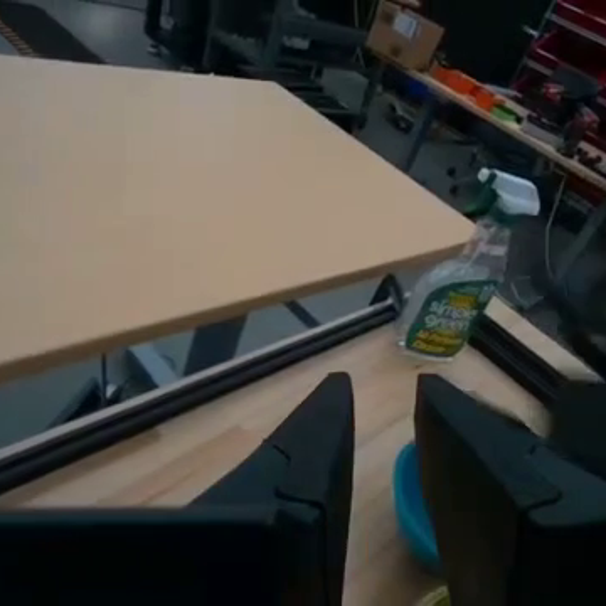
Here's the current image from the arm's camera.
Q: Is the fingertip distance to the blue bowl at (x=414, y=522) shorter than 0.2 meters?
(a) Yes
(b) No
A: b
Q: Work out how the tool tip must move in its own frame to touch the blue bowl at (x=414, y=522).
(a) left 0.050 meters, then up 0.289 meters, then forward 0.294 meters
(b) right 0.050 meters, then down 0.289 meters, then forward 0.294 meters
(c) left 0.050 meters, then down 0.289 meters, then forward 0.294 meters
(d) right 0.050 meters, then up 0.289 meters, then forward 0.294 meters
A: b
